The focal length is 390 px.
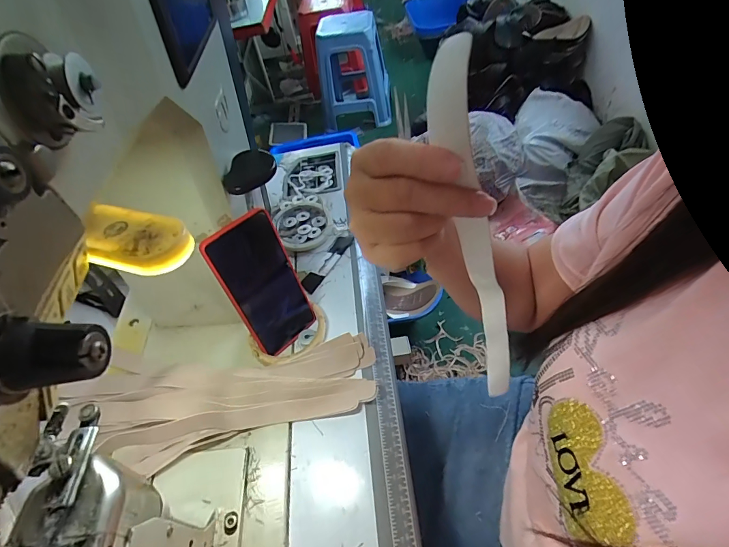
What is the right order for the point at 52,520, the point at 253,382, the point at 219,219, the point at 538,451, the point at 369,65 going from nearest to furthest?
the point at 52,520 < the point at 538,451 < the point at 219,219 < the point at 253,382 < the point at 369,65

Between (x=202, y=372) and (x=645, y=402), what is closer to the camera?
(x=645, y=402)

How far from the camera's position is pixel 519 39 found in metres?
1.616

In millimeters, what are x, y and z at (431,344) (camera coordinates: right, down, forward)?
(222, 238, 1304)

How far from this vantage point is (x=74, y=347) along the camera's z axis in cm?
12.4

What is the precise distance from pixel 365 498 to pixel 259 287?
0.464 m

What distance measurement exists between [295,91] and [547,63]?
1604 millimetres

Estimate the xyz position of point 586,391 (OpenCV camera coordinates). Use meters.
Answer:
(0.137, 0.073, 0.242)

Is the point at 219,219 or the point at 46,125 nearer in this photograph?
the point at 46,125

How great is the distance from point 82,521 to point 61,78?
0.213 meters

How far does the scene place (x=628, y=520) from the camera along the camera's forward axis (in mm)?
197

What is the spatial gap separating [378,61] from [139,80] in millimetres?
1906

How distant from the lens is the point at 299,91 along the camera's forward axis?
8.019ft

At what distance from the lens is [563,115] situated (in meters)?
1.474

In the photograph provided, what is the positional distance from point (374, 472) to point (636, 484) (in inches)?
9.09

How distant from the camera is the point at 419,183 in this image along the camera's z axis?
19.0cm

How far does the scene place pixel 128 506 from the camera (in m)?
0.227

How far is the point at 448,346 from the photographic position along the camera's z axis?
1.286 meters

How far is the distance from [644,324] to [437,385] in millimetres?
381

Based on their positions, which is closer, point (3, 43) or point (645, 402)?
point (3, 43)

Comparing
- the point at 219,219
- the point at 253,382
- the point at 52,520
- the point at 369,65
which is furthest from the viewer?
the point at 369,65

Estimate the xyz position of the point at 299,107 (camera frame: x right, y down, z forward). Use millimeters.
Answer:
(-396, -1001, 2359)

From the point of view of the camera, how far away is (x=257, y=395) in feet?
1.355
